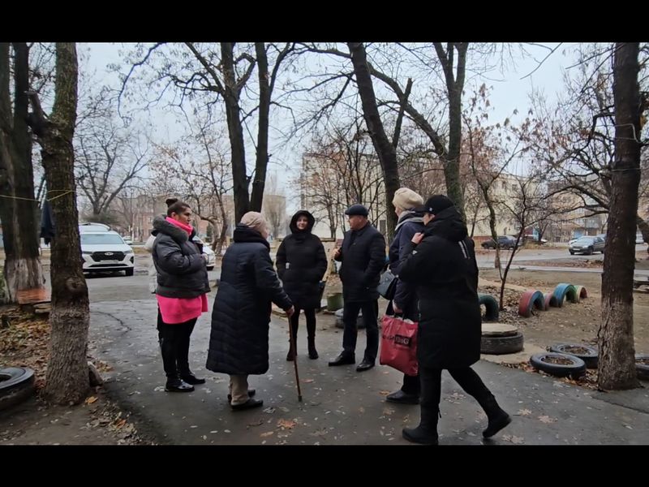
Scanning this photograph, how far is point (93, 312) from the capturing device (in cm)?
857

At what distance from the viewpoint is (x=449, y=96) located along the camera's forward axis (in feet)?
35.3

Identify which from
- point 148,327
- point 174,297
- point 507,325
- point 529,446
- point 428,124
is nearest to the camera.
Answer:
point 529,446

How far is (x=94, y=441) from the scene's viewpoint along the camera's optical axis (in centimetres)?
315

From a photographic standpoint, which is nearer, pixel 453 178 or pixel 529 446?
pixel 529 446

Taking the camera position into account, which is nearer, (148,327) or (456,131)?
(148,327)

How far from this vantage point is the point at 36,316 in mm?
7160

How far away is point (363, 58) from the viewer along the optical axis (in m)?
7.45

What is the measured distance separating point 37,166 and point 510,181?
21.3m

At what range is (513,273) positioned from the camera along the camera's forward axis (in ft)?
62.1

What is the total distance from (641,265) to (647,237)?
468cm

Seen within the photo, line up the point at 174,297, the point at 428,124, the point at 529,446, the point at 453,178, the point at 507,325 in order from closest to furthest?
the point at 529,446 → the point at 174,297 → the point at 507,325 → the point at 453,178 → the point at 428,124

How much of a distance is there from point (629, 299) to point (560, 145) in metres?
14.1

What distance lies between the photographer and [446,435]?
3115 millimetres

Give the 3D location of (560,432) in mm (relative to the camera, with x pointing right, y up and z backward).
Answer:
(1792, -1434, -3168)

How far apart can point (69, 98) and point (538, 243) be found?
4609 centimetres

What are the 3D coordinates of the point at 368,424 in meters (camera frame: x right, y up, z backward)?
(0.35, -1.43, -3.30)

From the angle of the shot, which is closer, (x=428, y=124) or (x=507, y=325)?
(x=507, y=325)

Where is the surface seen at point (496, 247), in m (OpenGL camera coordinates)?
(4.90, -0.13, -11.85)

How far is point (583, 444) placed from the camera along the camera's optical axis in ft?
9.78

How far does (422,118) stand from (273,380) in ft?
31.0

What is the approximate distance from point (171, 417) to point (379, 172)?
18.0m

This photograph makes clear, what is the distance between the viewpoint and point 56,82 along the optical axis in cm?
400
